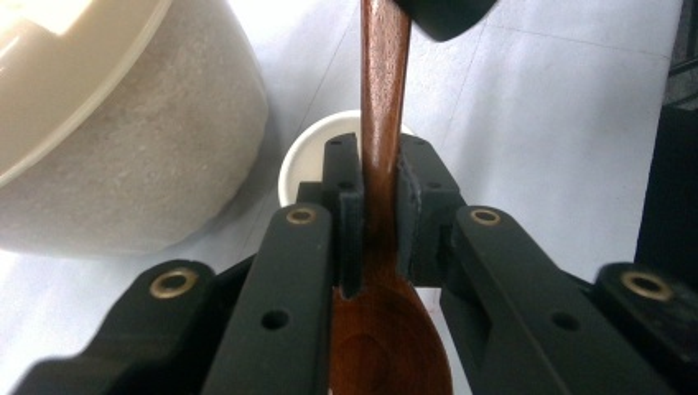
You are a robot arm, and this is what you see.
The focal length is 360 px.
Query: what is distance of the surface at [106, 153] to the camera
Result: 12.5 cm
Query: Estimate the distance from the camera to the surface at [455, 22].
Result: 8.8 cm
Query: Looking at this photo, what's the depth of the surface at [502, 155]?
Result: 20.8 cm
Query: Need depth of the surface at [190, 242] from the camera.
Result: 22.5 cm
